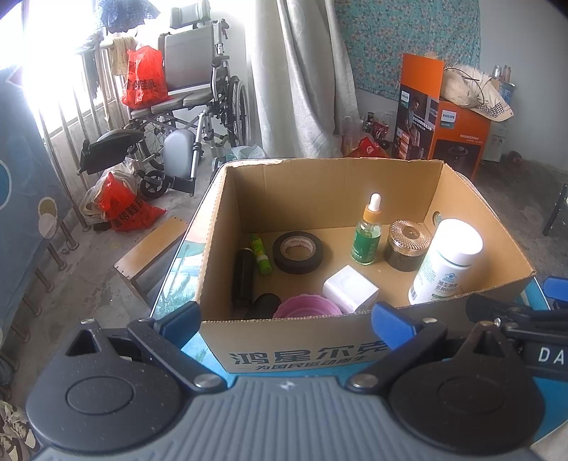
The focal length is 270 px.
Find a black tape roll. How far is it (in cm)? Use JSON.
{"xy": [298, 253], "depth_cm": 35.8}
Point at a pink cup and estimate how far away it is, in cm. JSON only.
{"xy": [306, 309], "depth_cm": 28.4}
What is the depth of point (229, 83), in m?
1.324
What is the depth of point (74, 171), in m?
1.094
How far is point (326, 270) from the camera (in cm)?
34.2
